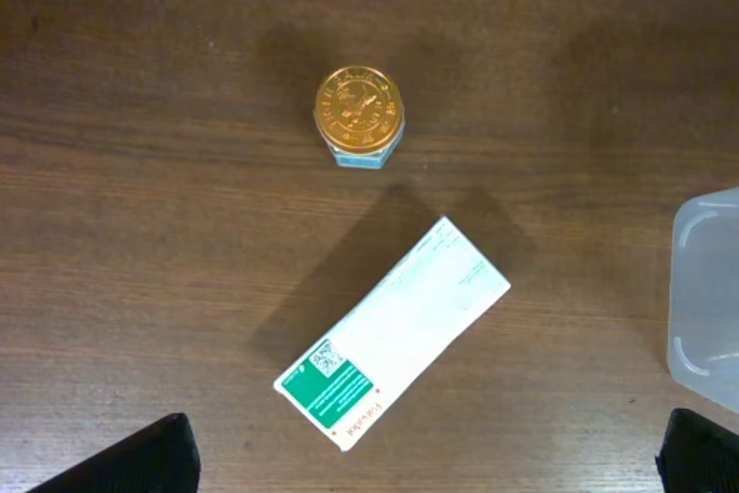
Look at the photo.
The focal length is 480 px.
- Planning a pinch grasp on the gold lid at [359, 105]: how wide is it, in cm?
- About 3.9 centimetres.
